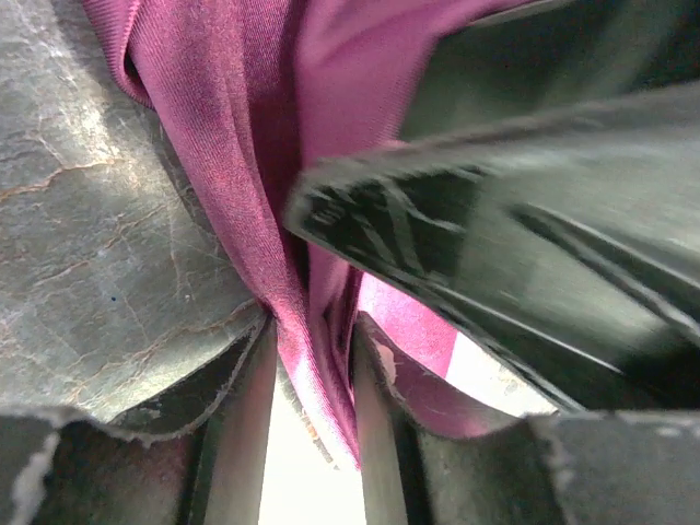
Input: Pixel 348,117 — depth? Round it.
Output: 12 centimeters.
Input: Which is farther away in this picture, pixel 277,416 or pixel 562,38?
Output: I think pixel 277,416.
Input: Give the depth of pixel 683,345 relative to the camera. Round it.
Output: I'd say 7 centimeters.
Input: How far away from the viewer does pixel 471,268 sit? Round it.
Output: Pixel 471,268 sits about 8 centimeters away.
Input: Can you tell if pixel 377,243 is more than 6 centimeters away from the camera? Return a boolean.
Output: true
